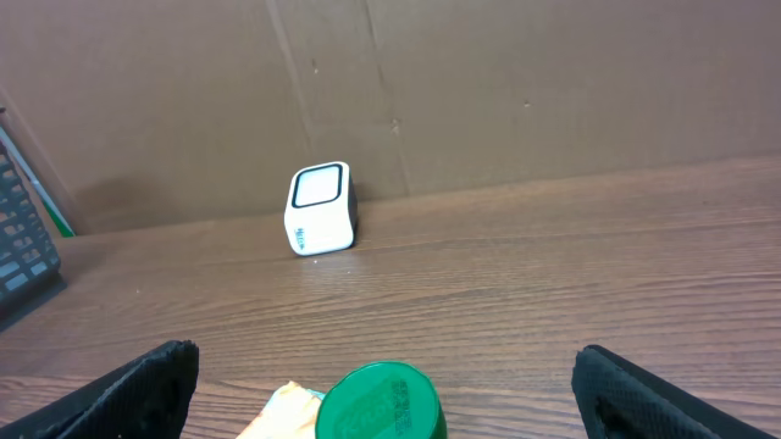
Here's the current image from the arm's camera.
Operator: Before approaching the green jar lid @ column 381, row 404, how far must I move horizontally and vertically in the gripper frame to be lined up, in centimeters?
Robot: 0.3 left; 10.1 down
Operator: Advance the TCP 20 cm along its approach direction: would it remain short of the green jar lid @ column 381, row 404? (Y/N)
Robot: N
